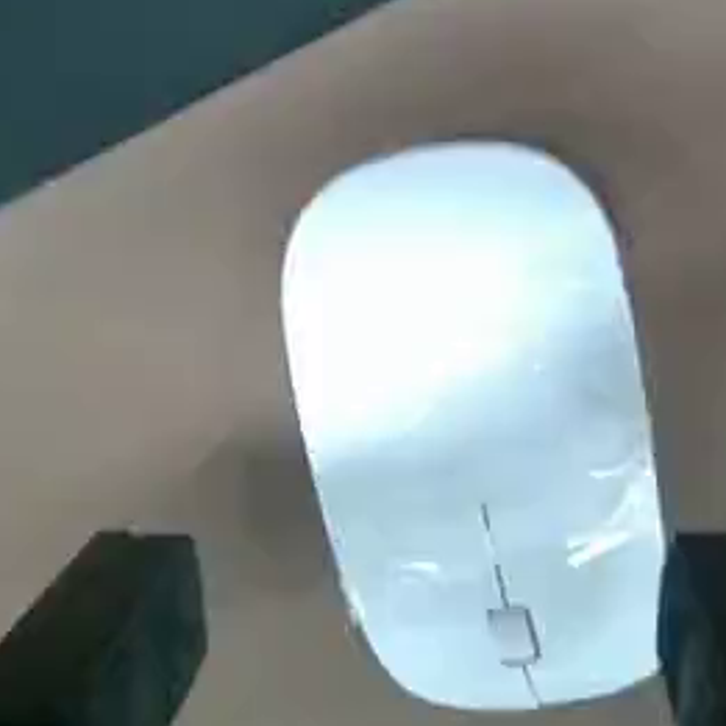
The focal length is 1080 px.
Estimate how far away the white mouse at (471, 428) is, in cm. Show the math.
Real span ≈ 5.7 cm
Edge pixels: (310, 456), (642, 399)
Apparent span = sqrt((642 - 310)^2 + (456 - 399)^2) = 337 px
Distance = focal length * real span / apparent span = 1080 * 5.7 / 337 = 18.3 cm
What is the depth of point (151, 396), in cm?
20.5
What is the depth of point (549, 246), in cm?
17.0
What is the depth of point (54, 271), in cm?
19.9
